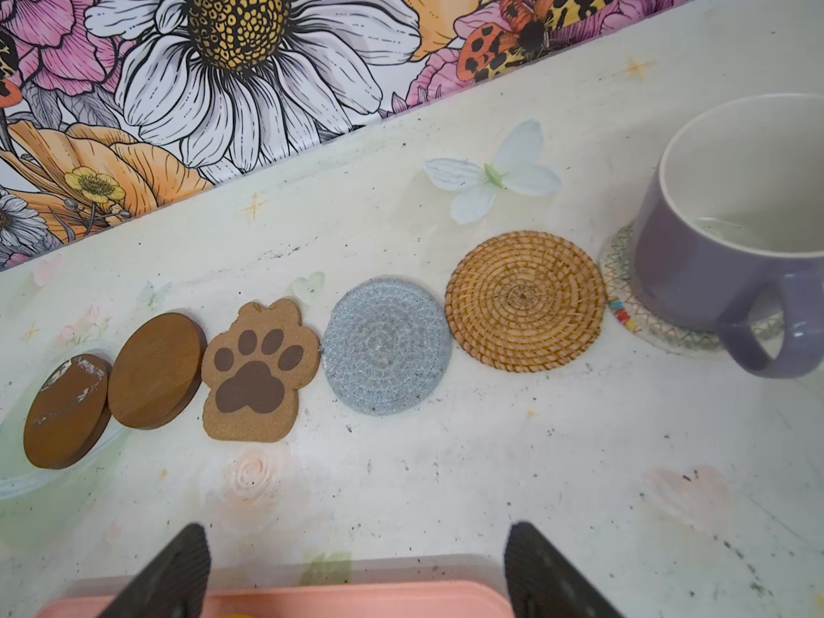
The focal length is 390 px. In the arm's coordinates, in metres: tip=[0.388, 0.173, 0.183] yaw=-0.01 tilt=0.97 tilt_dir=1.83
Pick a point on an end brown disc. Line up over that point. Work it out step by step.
End brown disc: pixel (66, 417)
Going straight down, the gripper lands at: (452, 533)
Gap right in the picture ≈ -0.369 m
Gap up in the picture ≈ 0.098 m
Picture right, in the arm's axes = (cos(yaw), sin(yaw)) = (cos(-0.01), sin(-0.01)) = (1.000, -0.010)
Picture up, in the arm's axes = (-sin(yaw), cos(yaw)) = (0.010, 1.000)
Move = gap right × picture right + gap up × picture up = -0.369 × (1.000, -0.010) + 0.098 × (0.010, 1.000) = (-0.368, 0.102) m
Target = tip + move = (0.388, 0.173) + (-0.368, 0.102) = (0.020, 0.275) m
Distance to move = √((-0.368)² + 0.102²) = 0.382 m
Lined up to begin with (within 0.02 m)? 0.382 ≥ 0.02, so no
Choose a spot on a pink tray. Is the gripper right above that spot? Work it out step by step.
Pink tray: pixel (430, 613)
Going straight down, the gripper lands at: (452, 533)
Gap right in the picture ≈ -0.017 m
Gap up in the picture ≈ -0.039 m
Picture right, in the arm's axes = (cos(yaw), sin(yaw)) = (cos(-0.01), sin(-0.01)) = (1.000, -0.010)
Picture up, in the arm's axes = (-sin(yaw), cos(yaw)) = (0.010, 1.000)
Move = gap right × picture right + gap up × picture up = -0.017 × (1.000, -0.010) + (-0.039) × (0.010, 1.000) = (-0.017, -0.039) m
Target = tip + move = (0.388, 0.173) + (-0.017, -0.039) = (0.371, 0.134) m
Distance to move = √((-0.017)² + (-0.039)²) = 0.043 m
Lined up (within 0.02 m)? 0.043 ≥ 0.02, so no
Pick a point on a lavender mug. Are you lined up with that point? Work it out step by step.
Lavender mug: pixel (782, 185)
Going straight down, the gripper lands at: (452, 533)
Gap right in the picture ≈ 0.199 m
Gap up in the picture ≈ 0.157 m
Picture right, in the arm's axes = (cos(yaw), sin(yaw)) = (cos(-0.01), sin(-0.01)) = (1.000, -0.010)
Picture up, in the arm's axes = (-sin(yaw), cos(yaw)) = (0.010, 1.000)
Move = gap right × picture right + gap up × picture up = 0.199 × (1.000, -0.010) + 0.157 × (0.010, 1.000) = (0.201, 0.155) m
Target = tip + move = (0.388, 0.173) + (0.201, 0.155) = (0.589, 0.328) m
Distance to move = √(0.201² + 0.155²) = 0.254 m
Lined up (within 0.02 m)? 0.254 ≥ 0.02, so no
